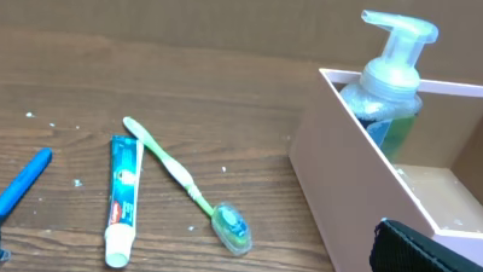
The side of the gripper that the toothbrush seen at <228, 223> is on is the right.
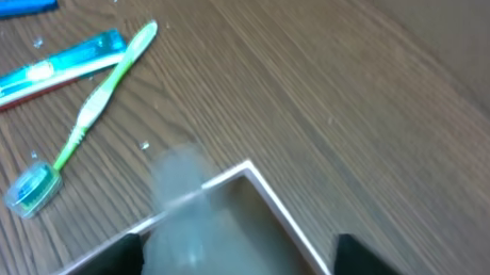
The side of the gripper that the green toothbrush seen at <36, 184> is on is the left.
